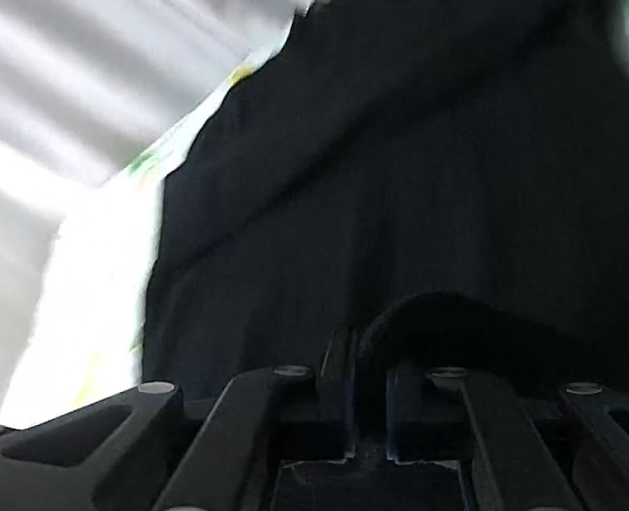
Seen from the camera, the spot at (16,92) lies at a depth of 72.1 centimetres.
The nearer to the camera, of the spot at (296,121) and the spot at (22,63), is the spot at (296,121).
The spot at (327,260) sits 32.9 centimetres from the camera.
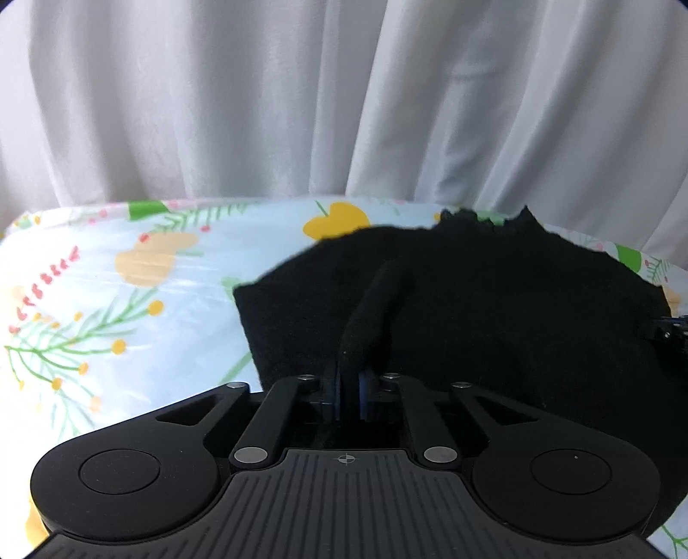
Seen from the camera, the spot at (116,240) lies at a depth of 26.5 centimetres.
The nearer to the camera, of the spot at (172,191) and the spot at (501,236), is the spot at (501,236).
The spot at (252,86) sits 24.8 centimetres from the camera.
